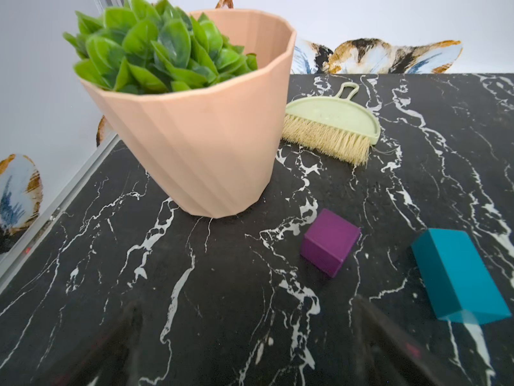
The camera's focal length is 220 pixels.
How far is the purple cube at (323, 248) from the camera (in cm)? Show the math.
Physical span ≈ 3.9 cm
Edges: (314, 265), (342, 218)
Span in the image = √((342 - 314)² + (265 - 218)²) = 55 px
Depth = focal length · physical span / span in the image = 220 · 3.9 / 55 = 15.6 cm
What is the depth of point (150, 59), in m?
0.110
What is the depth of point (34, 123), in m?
0.264
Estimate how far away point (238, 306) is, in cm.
15.5
